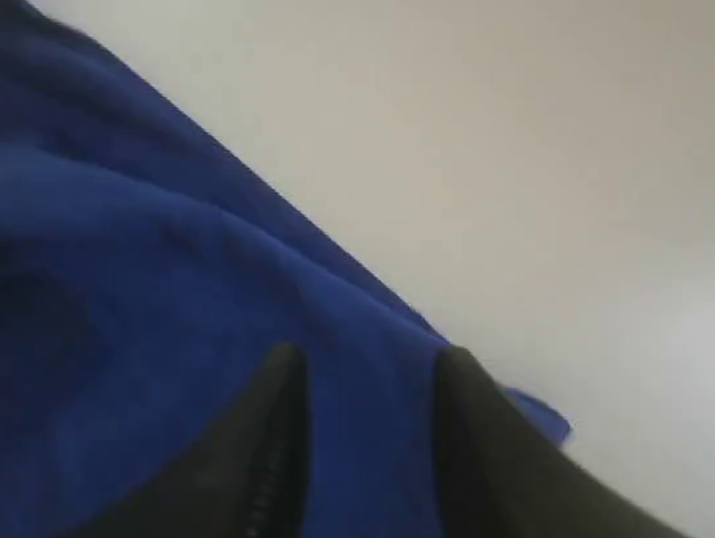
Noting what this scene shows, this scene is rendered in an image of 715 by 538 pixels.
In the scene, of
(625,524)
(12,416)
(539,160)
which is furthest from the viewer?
(539,160)

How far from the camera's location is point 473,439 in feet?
0.284

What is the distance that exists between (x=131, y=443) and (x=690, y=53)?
328 mm

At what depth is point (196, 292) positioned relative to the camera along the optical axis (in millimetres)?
249

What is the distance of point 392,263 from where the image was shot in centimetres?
28.1

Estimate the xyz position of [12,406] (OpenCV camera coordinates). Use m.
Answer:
(-0.120, 0.048, 0.232)

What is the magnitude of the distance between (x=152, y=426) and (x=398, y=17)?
0.212 metres

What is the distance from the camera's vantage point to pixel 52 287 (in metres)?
0.241

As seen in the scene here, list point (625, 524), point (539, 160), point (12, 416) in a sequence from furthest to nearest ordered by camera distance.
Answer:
point (539, 160)
point (12, 416)
point (625, 524)

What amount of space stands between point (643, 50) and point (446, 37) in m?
0.108

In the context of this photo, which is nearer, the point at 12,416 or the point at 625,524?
the point at 625,524

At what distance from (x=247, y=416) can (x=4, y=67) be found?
23.9 centimetres

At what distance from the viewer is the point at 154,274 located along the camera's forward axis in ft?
0.810

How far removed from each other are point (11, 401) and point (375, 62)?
20.5cm

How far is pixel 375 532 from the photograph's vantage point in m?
0.248

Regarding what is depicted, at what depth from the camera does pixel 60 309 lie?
9.48 inches

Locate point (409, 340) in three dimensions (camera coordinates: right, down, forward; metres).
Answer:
(0.021, 0.028, 0.257)

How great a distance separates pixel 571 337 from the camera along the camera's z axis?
0.961ft

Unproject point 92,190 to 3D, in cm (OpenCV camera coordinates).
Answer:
(-9.9, -2.9, 24.2)

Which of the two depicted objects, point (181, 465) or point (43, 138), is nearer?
point (181, 465)

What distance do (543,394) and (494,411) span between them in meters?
0.204

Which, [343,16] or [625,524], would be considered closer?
[625,524]

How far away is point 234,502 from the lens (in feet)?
0.233
